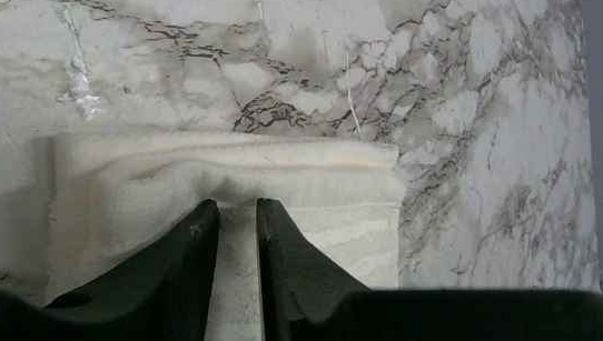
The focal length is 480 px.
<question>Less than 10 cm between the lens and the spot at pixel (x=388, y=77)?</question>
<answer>no</answer>
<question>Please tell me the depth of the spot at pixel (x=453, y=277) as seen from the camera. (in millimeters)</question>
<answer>From the lens, the spot at pixel (x=453, y=277) is about 309 mm away.</answer>
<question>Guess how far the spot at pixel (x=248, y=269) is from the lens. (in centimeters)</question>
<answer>Along the camera's viewing axis, the spot at pixel (x=248, y=269) is 15.3 cm out.</answer>
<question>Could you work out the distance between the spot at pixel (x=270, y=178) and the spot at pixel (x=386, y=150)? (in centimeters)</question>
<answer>The Euclidean distance from the spot at pixel (x=270, y=178) to the spot at pixel (x=386, y=150) measures 8.3 cm.</answer>
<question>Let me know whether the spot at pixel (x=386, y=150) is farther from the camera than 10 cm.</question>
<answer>yes</answer>
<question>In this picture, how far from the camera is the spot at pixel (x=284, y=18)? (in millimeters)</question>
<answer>The distance from the camera to the spot at pixel (x=284, y=18) is 182 mm.</answer>
